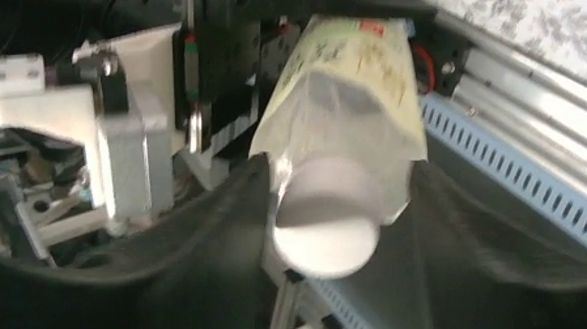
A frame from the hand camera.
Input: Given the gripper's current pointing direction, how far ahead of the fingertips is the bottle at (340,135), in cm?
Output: 1.6
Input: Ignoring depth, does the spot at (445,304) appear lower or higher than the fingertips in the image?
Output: lower
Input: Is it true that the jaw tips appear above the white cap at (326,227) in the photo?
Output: yes
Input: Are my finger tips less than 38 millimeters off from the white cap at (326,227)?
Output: yes
